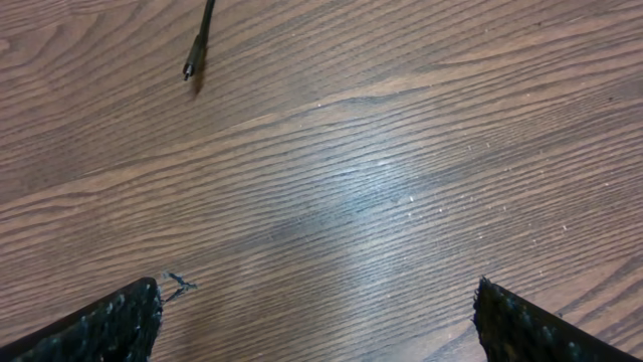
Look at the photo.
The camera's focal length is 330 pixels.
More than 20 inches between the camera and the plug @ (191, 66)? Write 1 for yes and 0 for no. 0
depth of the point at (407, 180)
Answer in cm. approximately 21.2 centimeters
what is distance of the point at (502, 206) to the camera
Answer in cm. approximately 20.8 centimeters
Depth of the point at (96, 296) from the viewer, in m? approximately 0.198 meters
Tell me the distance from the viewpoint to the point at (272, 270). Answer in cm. approximately 20.0 centimeters
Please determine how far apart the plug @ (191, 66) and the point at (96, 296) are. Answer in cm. approximately 15.3 centimeters
